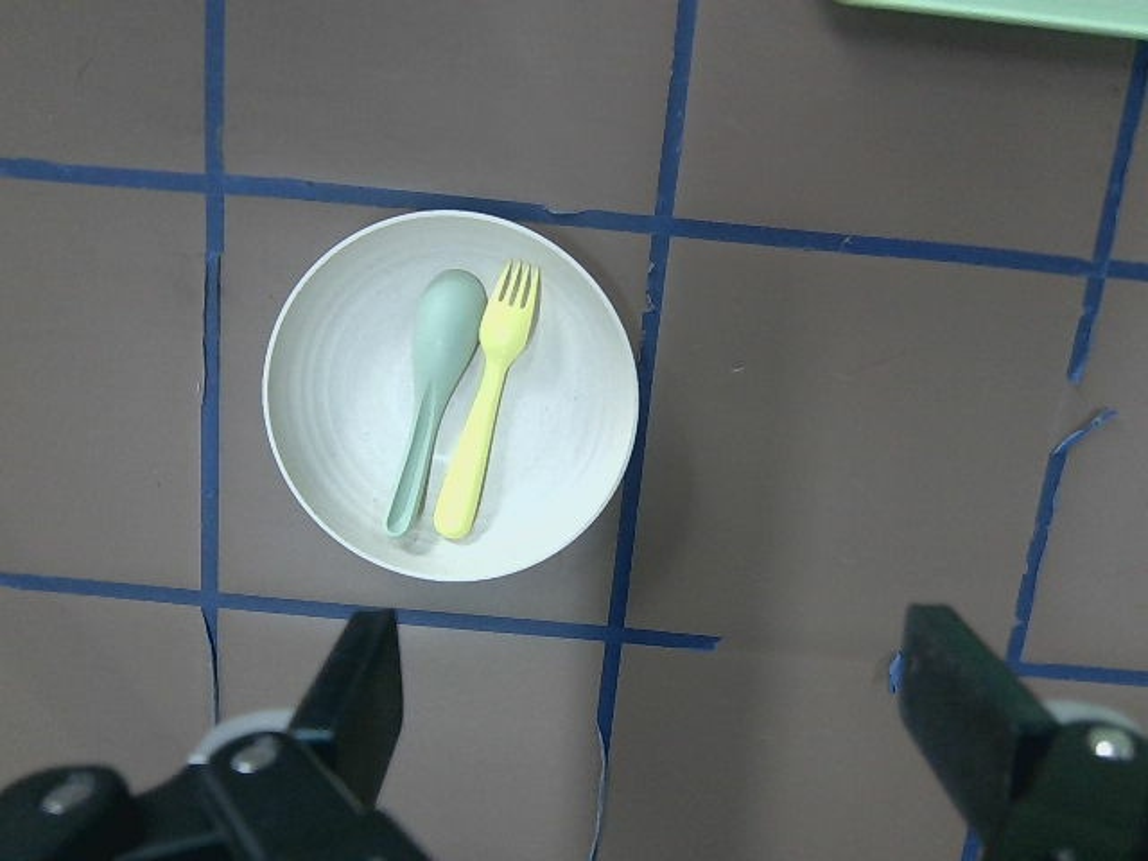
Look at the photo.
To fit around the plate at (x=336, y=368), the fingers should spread 19.4 centimeters.
